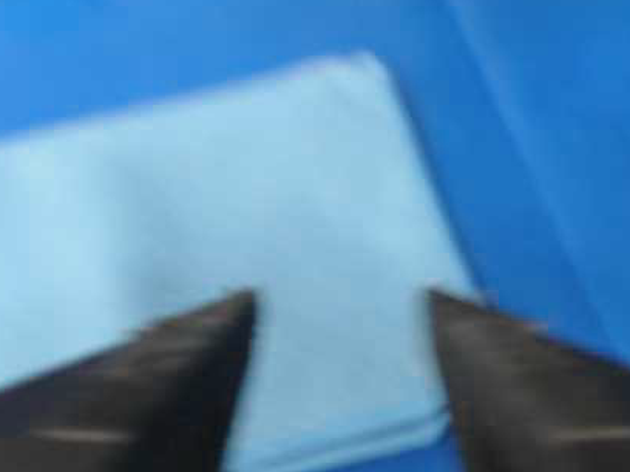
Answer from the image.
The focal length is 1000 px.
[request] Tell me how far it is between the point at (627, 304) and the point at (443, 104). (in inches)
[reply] About 4.1 in, straight-line.
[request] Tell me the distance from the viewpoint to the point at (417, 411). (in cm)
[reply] Maybe 31.1 cm.
